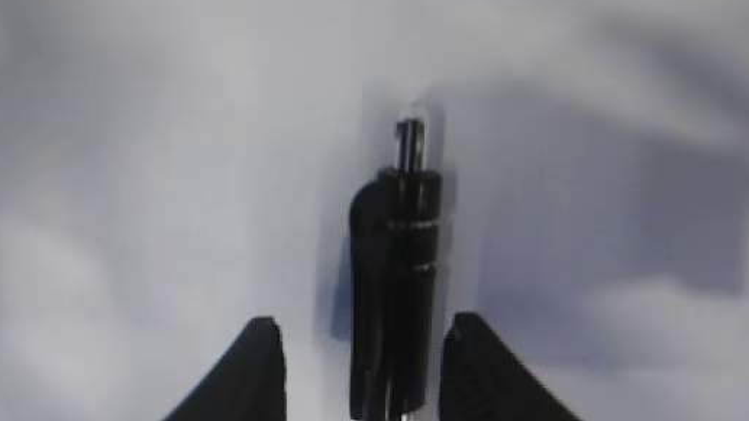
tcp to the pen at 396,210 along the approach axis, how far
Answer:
approx. 0.3 in
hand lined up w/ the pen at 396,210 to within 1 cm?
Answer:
nope
